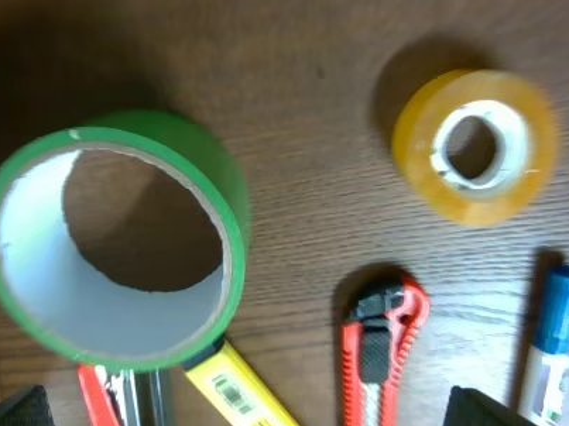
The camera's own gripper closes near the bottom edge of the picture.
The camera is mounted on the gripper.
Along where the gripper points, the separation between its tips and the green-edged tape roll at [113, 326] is 3.1 in.
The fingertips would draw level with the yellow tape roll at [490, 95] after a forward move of 3.7 in.
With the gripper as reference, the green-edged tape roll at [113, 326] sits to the left.
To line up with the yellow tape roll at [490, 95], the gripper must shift right.
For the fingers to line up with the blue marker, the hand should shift 5.2 in to the right.
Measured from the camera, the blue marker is 8.0 in away.
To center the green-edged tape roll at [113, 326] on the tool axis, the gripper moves 2.2 in to the left and 1.4 in down.
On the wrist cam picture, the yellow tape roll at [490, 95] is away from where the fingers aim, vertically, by 2.0 in up.
